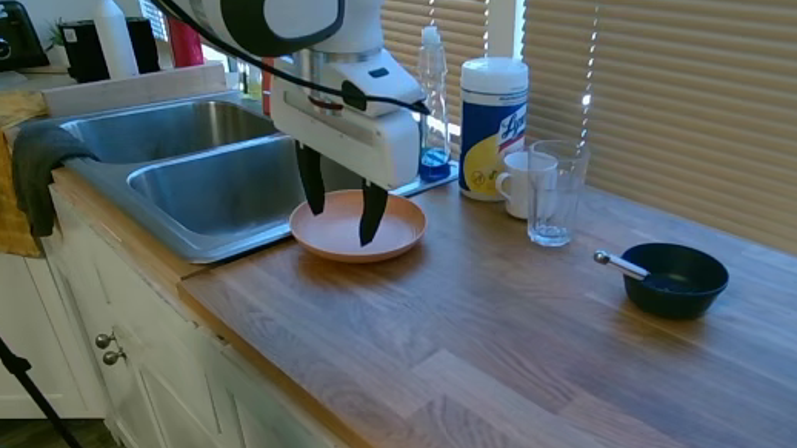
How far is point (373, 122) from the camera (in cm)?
57.0
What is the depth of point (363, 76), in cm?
56.0
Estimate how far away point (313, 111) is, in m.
0.641
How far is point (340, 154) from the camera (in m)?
0.637
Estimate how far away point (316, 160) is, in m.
0.695
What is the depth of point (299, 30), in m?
0.487
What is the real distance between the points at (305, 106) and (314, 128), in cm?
2.5
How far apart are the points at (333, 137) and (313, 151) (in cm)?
6.0
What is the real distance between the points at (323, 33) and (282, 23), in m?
0.040
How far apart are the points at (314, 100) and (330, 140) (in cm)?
4.7
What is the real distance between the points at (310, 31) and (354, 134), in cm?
12.9
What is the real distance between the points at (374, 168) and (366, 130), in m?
0.038
